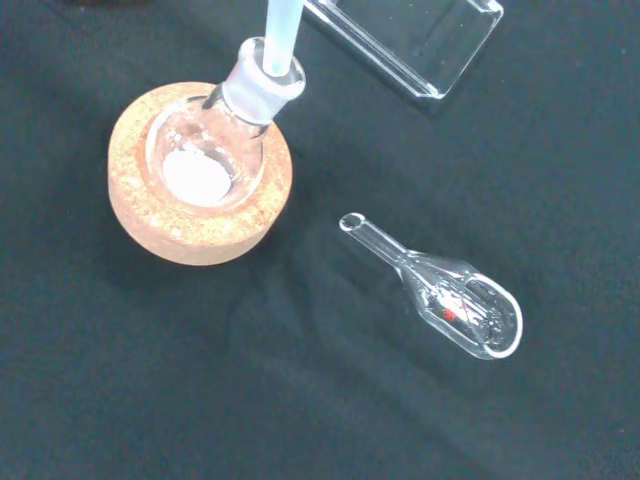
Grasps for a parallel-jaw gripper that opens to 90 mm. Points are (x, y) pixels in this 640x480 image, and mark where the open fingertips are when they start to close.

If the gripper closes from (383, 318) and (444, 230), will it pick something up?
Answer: Yes

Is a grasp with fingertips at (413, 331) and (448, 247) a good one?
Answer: Yes

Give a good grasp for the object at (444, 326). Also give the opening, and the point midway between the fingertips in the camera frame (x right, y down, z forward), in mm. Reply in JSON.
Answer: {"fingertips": [[404, 315], [445, 248]], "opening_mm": 46, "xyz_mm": [52, 20, 311]}

